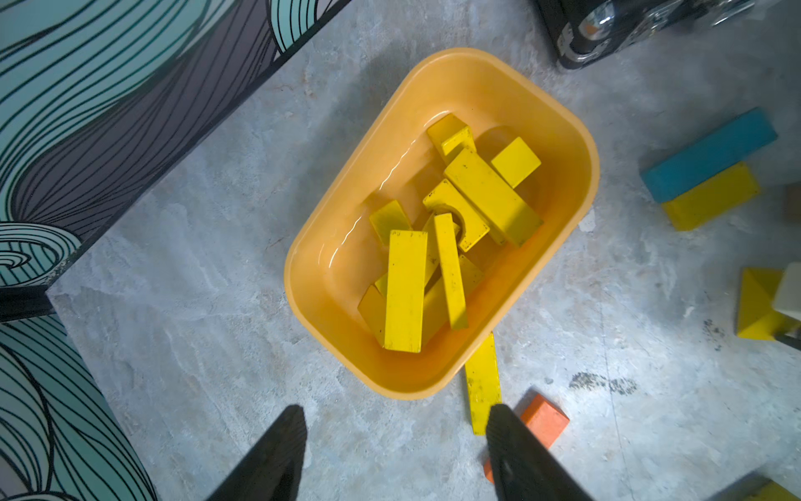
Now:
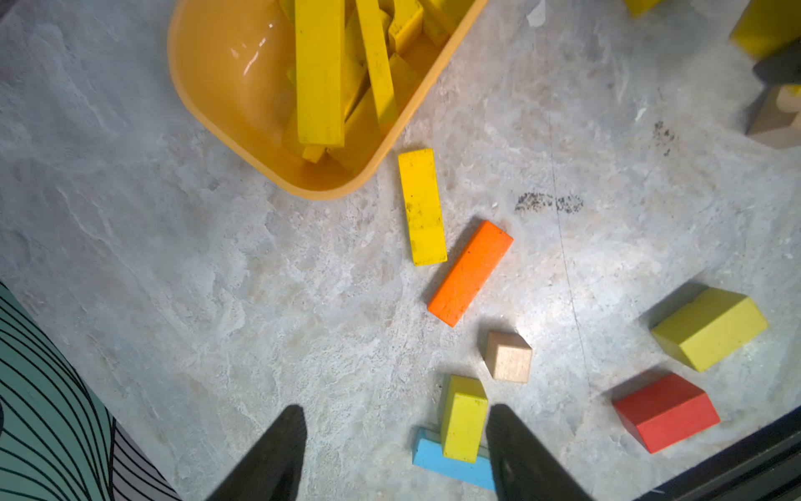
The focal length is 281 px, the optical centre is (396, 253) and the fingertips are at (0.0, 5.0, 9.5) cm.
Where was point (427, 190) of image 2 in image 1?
[488, 369]
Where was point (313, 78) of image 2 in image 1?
[400, 300]
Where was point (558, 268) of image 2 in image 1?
[614, 445]
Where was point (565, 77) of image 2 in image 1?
[614, 274]
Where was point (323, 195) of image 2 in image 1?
[403, 396]
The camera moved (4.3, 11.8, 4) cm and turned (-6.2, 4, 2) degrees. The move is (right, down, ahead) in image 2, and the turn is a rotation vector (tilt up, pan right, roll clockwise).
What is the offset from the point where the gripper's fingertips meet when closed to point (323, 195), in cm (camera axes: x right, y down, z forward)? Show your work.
Same point in image 1: (403, 396)
Lens distortion: small, but non-square pixels can throw off triangulation
Depth ≈ 19.1 cm
Right of the camera ≈ -4.9 cm
Down from the camera ≈ -3.7 cm
Offset = (right, down, depth) - fingertips = (-4.9, -3.7, 19.1) - (0.0, 5.0, 9.5) = (-4.9, -8.7, 9.6) cm
Between the fingers? no
